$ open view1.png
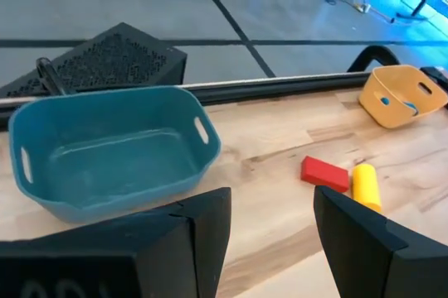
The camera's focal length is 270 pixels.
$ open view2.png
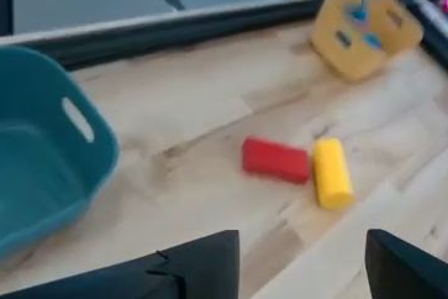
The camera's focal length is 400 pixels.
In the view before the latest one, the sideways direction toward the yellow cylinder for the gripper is right.
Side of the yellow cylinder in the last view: right.
